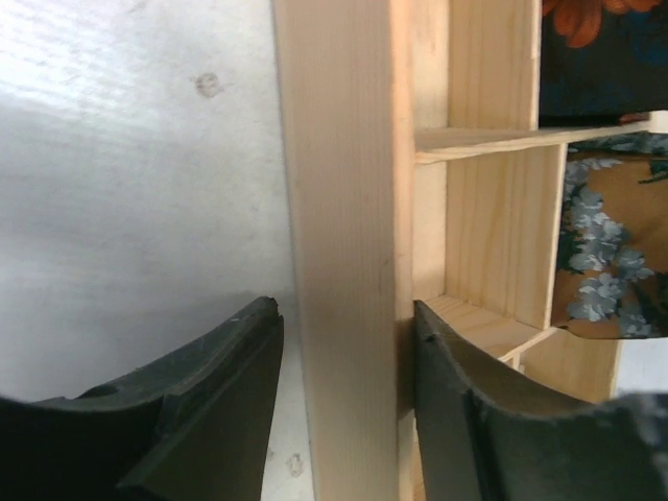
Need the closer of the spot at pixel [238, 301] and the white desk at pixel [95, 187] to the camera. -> The white desk at pixel [95, 187] is nearer the lens.
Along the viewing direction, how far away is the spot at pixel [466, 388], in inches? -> It's roughly 2.9 inches from the lens.
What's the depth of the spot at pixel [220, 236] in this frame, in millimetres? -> 144 millimetres or so.
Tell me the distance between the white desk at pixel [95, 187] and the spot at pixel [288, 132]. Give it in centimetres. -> 5.7 centimetres or so.
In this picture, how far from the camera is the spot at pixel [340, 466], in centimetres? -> The camera is 16.0 centimetres from the spot at pixel [340, 466].
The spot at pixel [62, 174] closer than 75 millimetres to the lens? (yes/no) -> No.
